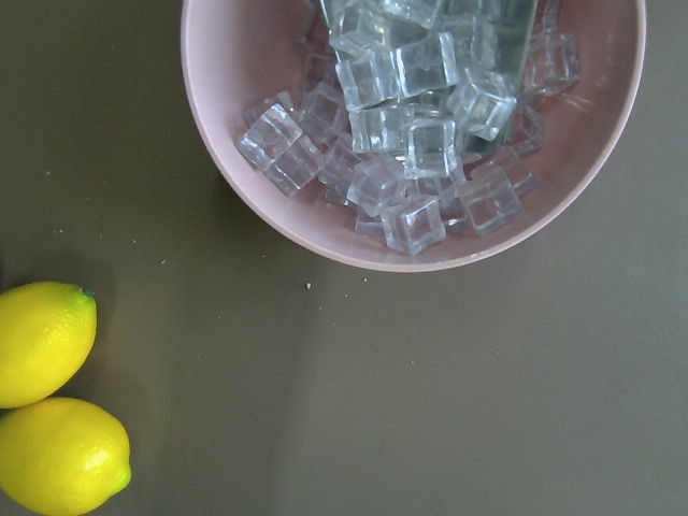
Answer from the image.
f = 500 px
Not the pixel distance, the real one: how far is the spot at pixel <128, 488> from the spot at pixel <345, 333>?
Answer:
19.1 cm
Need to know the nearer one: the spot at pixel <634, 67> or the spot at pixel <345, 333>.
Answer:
the spot at pixel <634, 67>
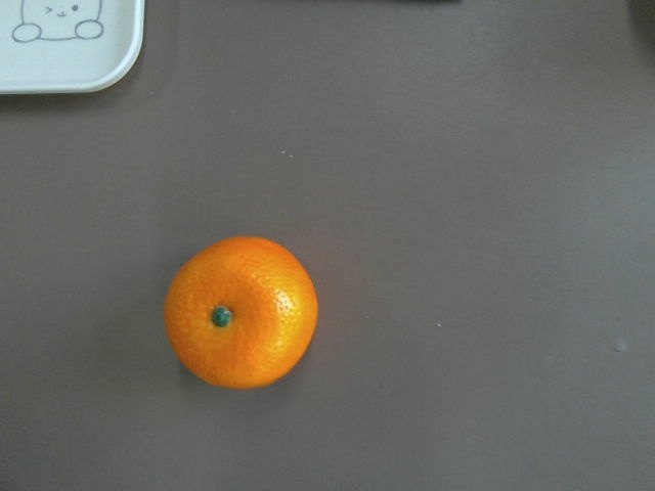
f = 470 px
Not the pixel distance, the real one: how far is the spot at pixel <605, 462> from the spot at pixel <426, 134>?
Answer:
19.3 cm
